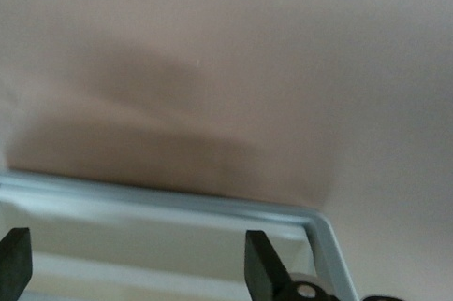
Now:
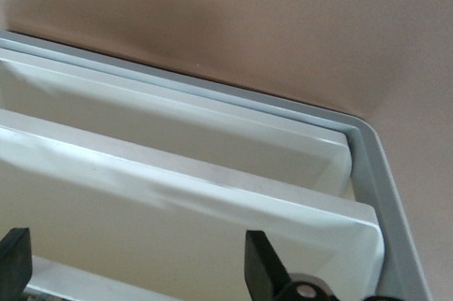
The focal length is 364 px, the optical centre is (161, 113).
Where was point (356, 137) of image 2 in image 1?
[313, 229]
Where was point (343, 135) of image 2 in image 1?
[302, 227]
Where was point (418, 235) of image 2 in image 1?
out of view
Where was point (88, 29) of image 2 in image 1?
[77, 162]
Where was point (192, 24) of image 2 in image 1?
[163, 152]
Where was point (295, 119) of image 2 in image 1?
[260, 219]
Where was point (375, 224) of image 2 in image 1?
out of view
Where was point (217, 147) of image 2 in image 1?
[199, 250]
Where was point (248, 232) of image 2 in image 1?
on the gripper
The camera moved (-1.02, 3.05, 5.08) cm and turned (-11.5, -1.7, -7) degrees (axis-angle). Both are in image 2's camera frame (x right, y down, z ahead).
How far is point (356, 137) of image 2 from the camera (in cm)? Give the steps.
In image 1: (313, 229)
Lens distortion: small
With the camera's turn undone = (313, 229) rotated by (11.5, 1.7, 7) degrees = (308, 171)
Disparity in x = 308 - 356 = -48 px
Pixels from centre = 308 - 161 = 147 px
Depth = (focal length * move right - pixels from centre * move ahead) / disparity = (364 * (-1.02) - 147 * 5.08) / (-48) = (-371.28 - 746.76) / (-48) = -1118.04 / (-48) = 23.3 cm
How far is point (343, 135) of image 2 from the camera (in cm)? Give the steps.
In image 1: (302, 227)
Lens distortion: small
With the camera's turn undone = (302, 227) rotated by (11.5, 1.7, 7) degrees = (298, 168)
Disparity in x = 298 - 343 = -45 px
Pixels from centre = 298 - 161 = 137 px
Depth = (focal length * move right - pixels from centre * move ahead) / disparity = (364 * (-1.02) - 137 * 5.08) / (-45) = (-371.28 - 695.96) / (-45) = -1067.24 / (-45) = 23.7 cm
